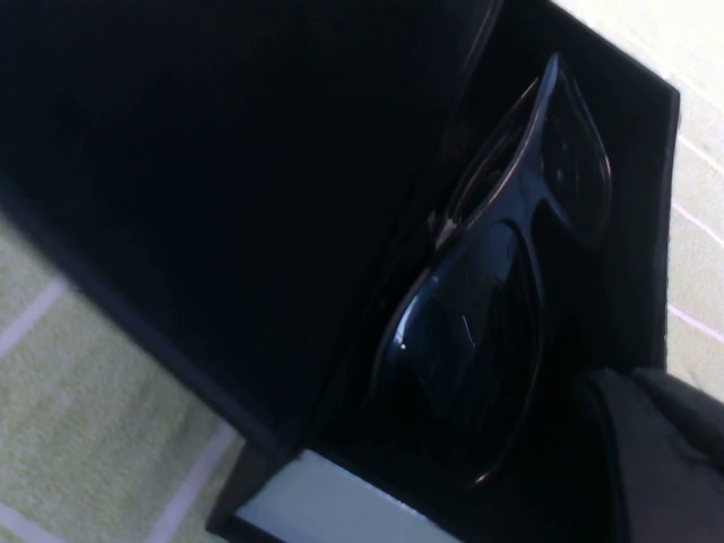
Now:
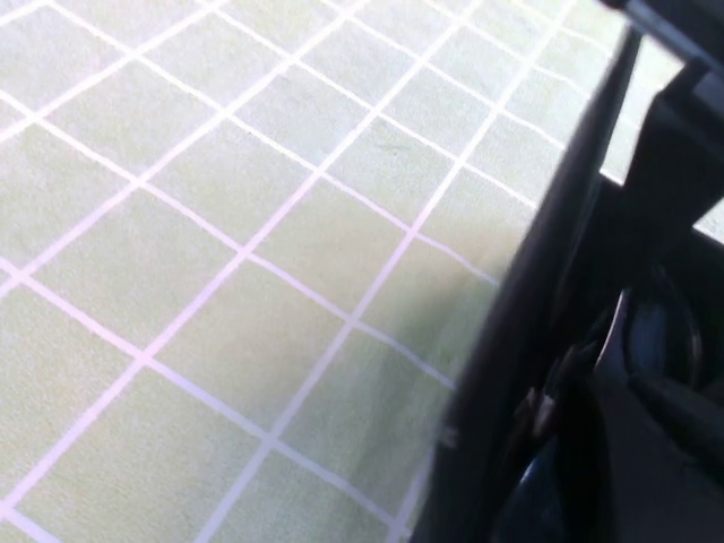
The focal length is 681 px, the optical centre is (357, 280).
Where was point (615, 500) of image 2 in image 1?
on the gripper
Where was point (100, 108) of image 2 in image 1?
out of view
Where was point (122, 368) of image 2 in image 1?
out of view
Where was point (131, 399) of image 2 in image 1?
out of view
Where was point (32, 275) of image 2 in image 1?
out of view
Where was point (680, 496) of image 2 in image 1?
on the gripper
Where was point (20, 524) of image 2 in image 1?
out of view
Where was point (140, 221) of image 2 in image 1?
out of view
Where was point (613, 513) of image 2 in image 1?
on the gripper
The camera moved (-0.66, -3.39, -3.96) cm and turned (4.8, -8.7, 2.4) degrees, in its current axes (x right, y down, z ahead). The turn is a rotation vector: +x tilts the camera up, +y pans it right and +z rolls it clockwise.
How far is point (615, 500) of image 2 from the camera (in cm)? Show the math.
Same point in image 1: it moves with the camera, so can't triangulate
Depth: about 7.4 cm
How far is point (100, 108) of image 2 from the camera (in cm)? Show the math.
Same point in image 1: out of view, so can't triangulate
Depth: about 22.6 cm
